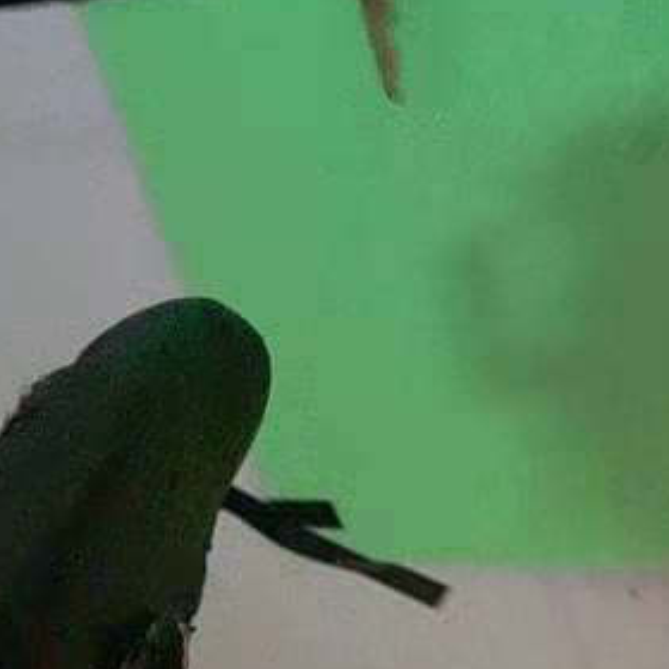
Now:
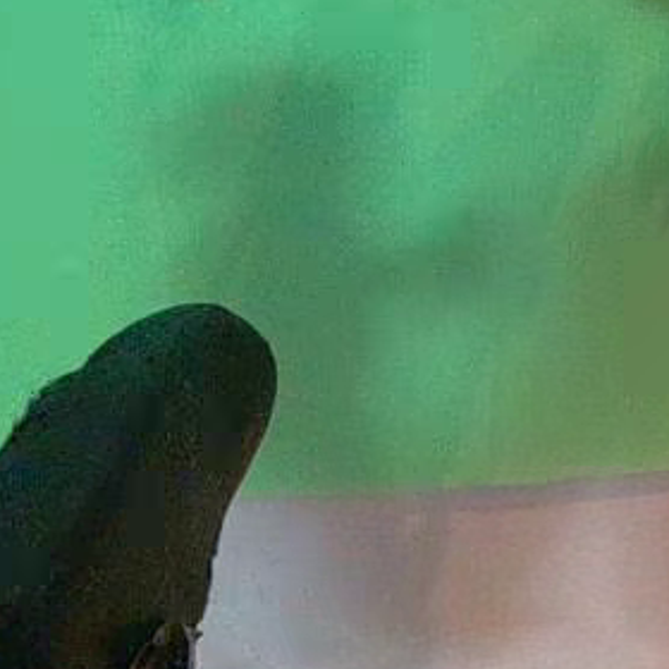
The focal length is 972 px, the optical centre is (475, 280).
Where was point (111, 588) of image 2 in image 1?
on the gripper
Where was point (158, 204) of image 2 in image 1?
[660, 256]
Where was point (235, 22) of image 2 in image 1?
out of view
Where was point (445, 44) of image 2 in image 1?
out of view
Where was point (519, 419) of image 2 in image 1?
out of view
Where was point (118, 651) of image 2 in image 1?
on the gripper
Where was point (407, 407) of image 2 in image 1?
out of view
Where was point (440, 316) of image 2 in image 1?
out of view
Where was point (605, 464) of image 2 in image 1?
out of view
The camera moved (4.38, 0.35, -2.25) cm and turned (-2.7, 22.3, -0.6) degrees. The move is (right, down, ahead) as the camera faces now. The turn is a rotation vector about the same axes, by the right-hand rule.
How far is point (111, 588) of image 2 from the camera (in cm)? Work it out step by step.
Same point in image 1: it moves with the camera, so can't triangulate
Depth ≈ 6.8 cm
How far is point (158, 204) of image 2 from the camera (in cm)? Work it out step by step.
Same point in image 1: (660, 256)
Lens distortion: small
Corrected for the turn = (660, 256) rotated by (2.7, -22.3, 0.6) degrees = (277, 209)
Disparity in x = 277 - 158 = 119 px
Pixels from centre = 277 - 475 = -198 px
Depth = (focal length · move right - pixels from centre · move ahead) / disparity = (972 · 4.38 - (-198) · (-2.25)) / 119 = (4257.36 - 445.5) / 119 = 3811.86 / 119 = 32.0 cm
